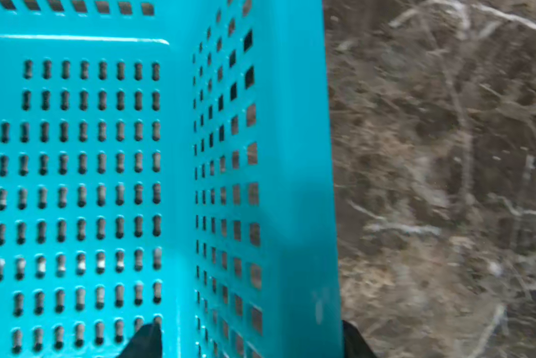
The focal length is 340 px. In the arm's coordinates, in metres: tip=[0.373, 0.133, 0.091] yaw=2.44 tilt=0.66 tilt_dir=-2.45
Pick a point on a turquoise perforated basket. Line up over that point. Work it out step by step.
Turquoise perforated basket: pixel (46, 112)
Going straight down, the gripper lands at: (243, 340)
Error right in the picture ~ -0.090 m
Error up in the picture ~ 0.079 m
Picture right, in the arm's axes = (cos(yaw), sin(yaw)) = (cos(2.44), sin(2.44)) = (-0.764, 0.645)
Picture up, in the arm's axes = (-sin(yaw), cos(yaw)) = (-0.645, -0.764)
Move = error right * picture right + error up * picture up = -0.090 * (-0.764, 0.645) + 0.079 * (-0.645, -0.764) = (0.018, -0.118) m
Goal = tip + move = (0.373, 0.133) + (0.018, -0.118) = (0.391, 0.015) m
Distance to move = sqrt(0.018**2 + (-0.118)**2) = 0.119 m
Lined up before moving (within 0.02 m)? 0.119 >= 0.02, so no
